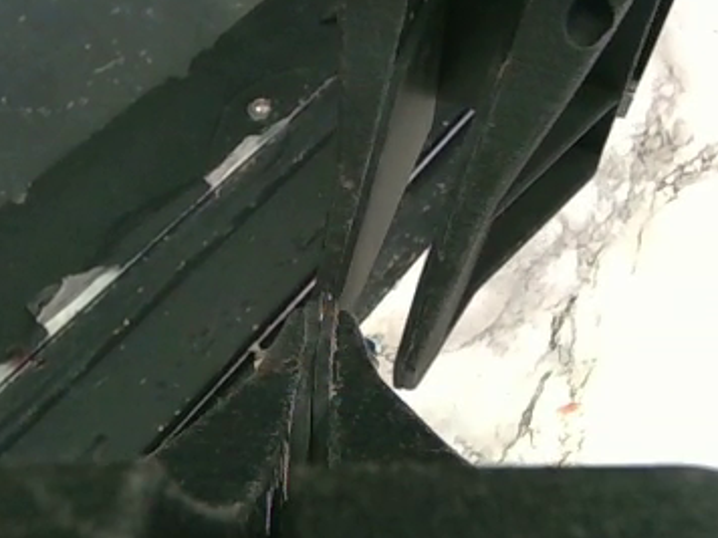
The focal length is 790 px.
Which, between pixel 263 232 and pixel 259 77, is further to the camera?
pixel 259 77

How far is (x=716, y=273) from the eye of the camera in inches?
14.95

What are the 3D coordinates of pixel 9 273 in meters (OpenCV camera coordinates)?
(-0.146, 0.002, 0.329)

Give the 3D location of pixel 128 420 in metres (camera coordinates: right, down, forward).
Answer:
(-0.090, 0.059, 0.312)

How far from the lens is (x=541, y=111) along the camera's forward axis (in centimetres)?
14.3

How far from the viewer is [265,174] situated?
1.217ft

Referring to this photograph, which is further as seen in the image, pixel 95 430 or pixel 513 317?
pixel 513 317

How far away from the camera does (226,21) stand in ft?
1.359

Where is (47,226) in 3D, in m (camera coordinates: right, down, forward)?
(-0.135, -0.019, 0.342)

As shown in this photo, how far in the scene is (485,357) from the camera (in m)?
0.342

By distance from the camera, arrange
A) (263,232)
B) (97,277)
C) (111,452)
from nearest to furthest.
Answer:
(111,452), (97,277), (263,232)

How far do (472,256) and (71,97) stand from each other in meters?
0.283

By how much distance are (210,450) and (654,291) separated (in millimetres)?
324

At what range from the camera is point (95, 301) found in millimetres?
330

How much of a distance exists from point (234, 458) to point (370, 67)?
8.8cm

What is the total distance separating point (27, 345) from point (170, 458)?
259 mm

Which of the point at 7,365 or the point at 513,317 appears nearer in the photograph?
the point at 7,365

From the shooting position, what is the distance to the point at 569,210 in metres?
0.387

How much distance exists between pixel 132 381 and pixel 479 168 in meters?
0.214

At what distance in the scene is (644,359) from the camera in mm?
352

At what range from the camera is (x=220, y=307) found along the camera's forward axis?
13.36 inches

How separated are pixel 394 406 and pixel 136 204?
278 millimetres

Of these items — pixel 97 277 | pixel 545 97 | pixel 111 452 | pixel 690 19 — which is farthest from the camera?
pixel 690 19
